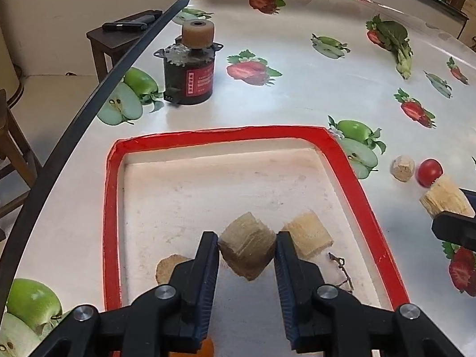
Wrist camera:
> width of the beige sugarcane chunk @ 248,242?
0.9 inches
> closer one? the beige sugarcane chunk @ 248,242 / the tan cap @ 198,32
The beige sugarcane chunk
